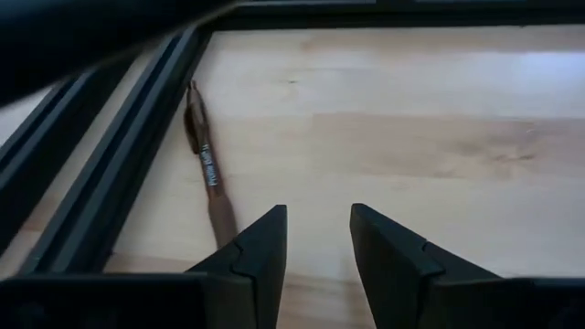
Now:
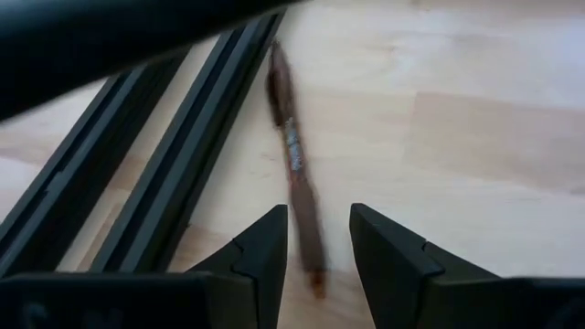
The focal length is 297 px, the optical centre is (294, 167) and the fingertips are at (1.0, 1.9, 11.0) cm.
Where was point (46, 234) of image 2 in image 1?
out of view
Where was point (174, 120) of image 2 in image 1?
[98, 146]
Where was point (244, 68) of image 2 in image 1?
[164, 105]
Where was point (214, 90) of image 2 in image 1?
[135, 122]
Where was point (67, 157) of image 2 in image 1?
out of view
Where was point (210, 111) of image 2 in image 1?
[134, 136]
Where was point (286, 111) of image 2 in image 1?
[203, 139]
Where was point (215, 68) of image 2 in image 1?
[135, 105]
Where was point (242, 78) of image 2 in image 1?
[160, 114]
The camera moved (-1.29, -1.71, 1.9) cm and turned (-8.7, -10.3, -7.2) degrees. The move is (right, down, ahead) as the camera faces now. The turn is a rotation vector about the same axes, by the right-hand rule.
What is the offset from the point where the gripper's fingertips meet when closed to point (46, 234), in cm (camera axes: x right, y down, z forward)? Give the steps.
In image 1: out of view, so can't triangulate
Estimated depth ≈ 12.9 cm
Right of the camera ≈ -10.9 cm
Down from the camera ≈ 3.0 cm
Offset = (right, down, depth) - fingertips = (-10.9, 3.0, 12.9) - (1.0, 1.9, 11.0) = (-11.9, 1.1, 1.9) cm
Between the fingers? no
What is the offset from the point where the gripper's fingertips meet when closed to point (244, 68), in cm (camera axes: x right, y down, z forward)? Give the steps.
In image 1: (164, 105)
Lens distortion: small
With the camera's turn undone = (164, 105) rotated by (8.7, 10.3, 7.2) degrees = (230, 49)
Parallax in y = 49 - 68 = -19 px
Pixels from centre = 49 - 167 = -118 px
Depth = (focal length × move down - pixels from centre × move ahead) / parallax = (297 × (-1.71) - (-118) × 1.9) / (-19) = (-507.87 - (-224.2)) / (-19) = -283.67 / (-19) = 14.9 cm
Right of the camera = (x - centre x) × depth / focal length = (244 - 294) × 14.9 / 297 = -2.5 cm
Down from the camera = (y - centre y) × depth / focal length = (68 - 167) × 14.9 / 297 = -5.0 cm
Offset = (right, down, depth) - fingertips = (-2.5, -5.0, 14.9) - (1.0, 1.9, 11.0) = (-3.5, -6.9, 3.9) cm
Between the fingers? no
